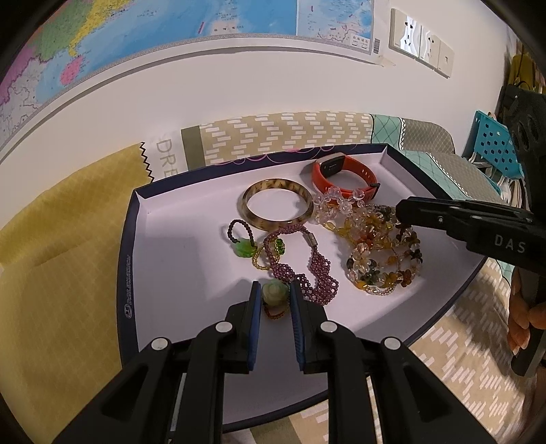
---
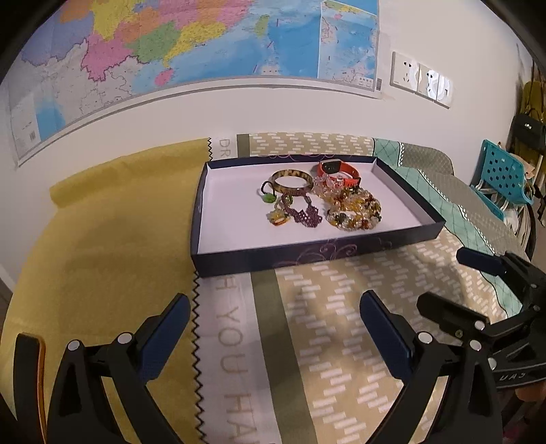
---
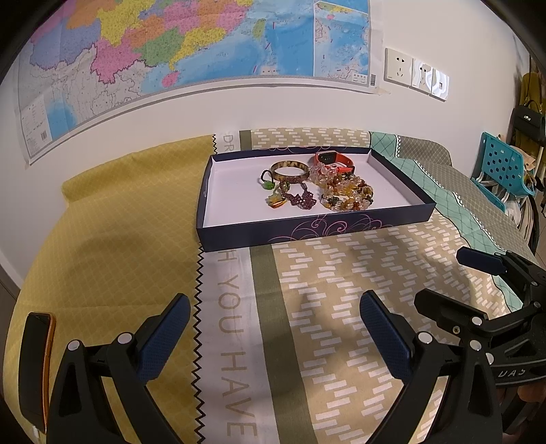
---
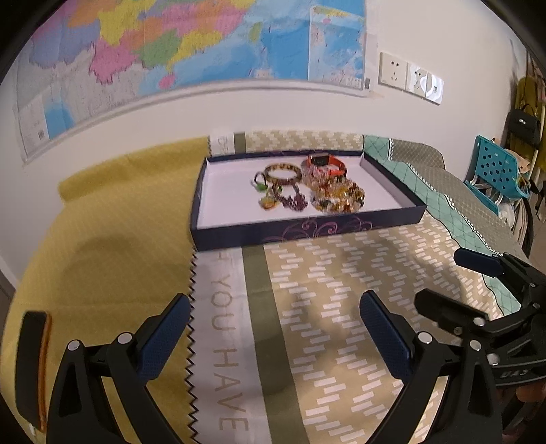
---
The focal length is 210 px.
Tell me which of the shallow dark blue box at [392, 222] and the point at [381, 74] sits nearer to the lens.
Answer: shallow dark blue box at [392, 222]
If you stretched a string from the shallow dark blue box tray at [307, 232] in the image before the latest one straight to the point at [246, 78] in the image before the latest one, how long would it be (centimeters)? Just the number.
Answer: 32.3
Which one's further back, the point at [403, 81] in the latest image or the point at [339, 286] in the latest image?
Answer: point at [403, 81] in the latest image
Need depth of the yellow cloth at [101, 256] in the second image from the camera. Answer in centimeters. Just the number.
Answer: 19.0
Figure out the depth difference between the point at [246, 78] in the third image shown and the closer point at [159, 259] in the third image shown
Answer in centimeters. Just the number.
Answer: 11.5
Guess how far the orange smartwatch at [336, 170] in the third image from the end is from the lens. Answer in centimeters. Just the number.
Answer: 32.5
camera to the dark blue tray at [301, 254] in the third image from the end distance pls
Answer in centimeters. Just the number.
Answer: 18.2
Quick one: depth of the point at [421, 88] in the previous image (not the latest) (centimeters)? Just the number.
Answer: 33.8
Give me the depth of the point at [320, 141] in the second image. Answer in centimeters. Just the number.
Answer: 37.6
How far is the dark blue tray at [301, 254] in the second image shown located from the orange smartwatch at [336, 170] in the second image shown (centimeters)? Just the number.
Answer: 20.7
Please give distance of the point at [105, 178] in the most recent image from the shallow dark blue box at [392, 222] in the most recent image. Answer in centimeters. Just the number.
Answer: 54.5
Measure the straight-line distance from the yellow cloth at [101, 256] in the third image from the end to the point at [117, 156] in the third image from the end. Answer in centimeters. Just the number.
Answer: 24.9
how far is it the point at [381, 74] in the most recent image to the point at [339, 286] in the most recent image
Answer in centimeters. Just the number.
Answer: 48.5
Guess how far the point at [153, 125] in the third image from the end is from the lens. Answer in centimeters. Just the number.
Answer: 30.2
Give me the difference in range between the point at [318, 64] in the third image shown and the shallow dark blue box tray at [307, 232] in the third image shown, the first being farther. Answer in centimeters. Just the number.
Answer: 9.7
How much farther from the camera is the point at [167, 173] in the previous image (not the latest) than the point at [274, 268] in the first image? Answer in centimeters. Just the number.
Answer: 21.4
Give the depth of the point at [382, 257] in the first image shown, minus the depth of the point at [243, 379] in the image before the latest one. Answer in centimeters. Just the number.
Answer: 2.9
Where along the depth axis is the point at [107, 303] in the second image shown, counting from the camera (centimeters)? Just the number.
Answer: 14.7
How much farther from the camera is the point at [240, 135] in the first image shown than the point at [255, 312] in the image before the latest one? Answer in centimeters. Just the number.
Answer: 7.3
